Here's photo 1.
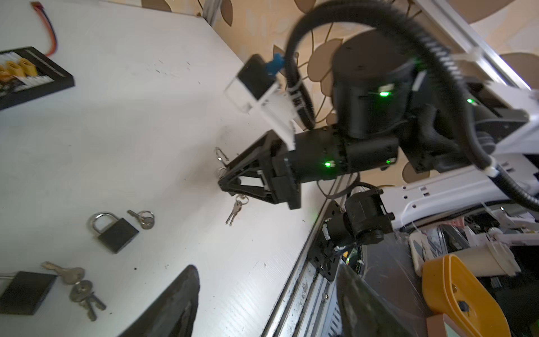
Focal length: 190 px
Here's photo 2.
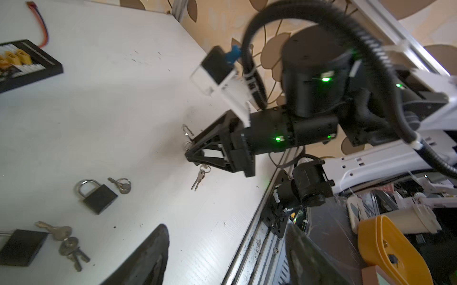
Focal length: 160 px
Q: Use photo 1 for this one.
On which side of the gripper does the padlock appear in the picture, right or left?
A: Left
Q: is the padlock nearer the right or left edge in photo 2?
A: Left
